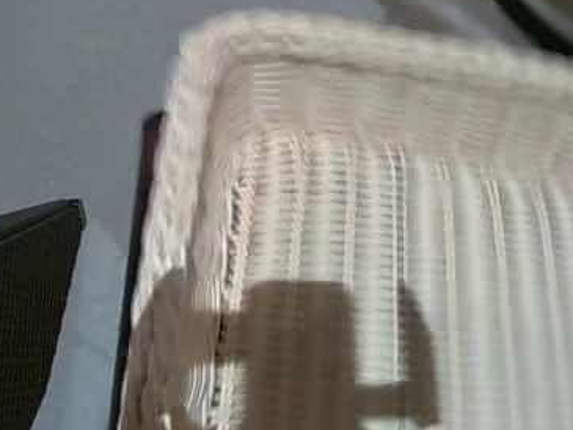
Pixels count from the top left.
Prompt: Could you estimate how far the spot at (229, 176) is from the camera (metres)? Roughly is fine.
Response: 0.28 metres

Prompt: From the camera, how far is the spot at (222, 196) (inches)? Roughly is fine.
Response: 11 inches

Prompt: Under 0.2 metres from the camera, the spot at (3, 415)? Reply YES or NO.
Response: YES

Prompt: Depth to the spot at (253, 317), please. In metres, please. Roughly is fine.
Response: 0.28 metres

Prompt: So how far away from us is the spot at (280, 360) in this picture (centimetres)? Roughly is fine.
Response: 28 centimetres

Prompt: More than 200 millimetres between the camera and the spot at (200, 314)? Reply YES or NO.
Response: YES

